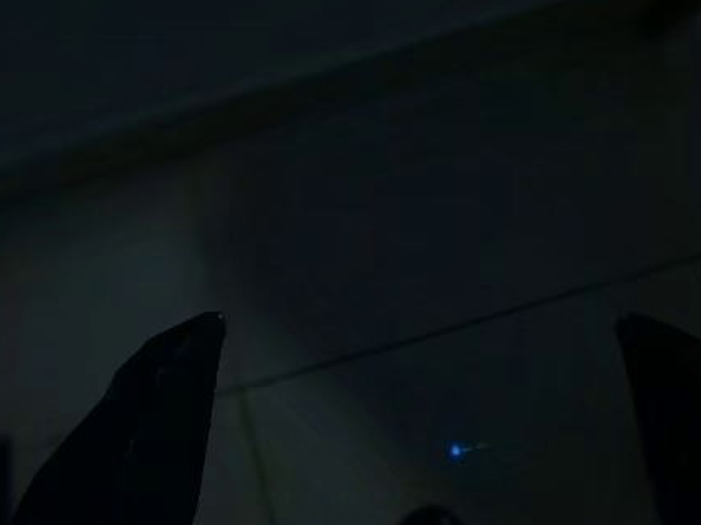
Q: Between pixel [695, 41] and pixel [660, 61], what's the distance in mm?
A: roughly 47 mm
Q: depth from camera for pixel [238, 465]
Use mm.
A: roughly 655 mm
Q: Depth estimate for pixel [660, 61], please. Use mm.
A: roughly 746 mm
Q: For pixel [240, 420] and pixel [143, 184], whose distance to the camera is larger?
A: pixel [143, 184]
Q: distance pixel [143, 184] and pixel [649, 294]
Use mm.
A: roughly 568 mm
Q: Quick one: depth of pixel [695, 41] in mm?
A: roughly 746 mm
Q: what depth is pixel [649, 294] at
Use mm.
A: roughly 668 mm
Q: Depth estimate for pixel [404, 365], please. Use mm.
A: roughly 659 mm
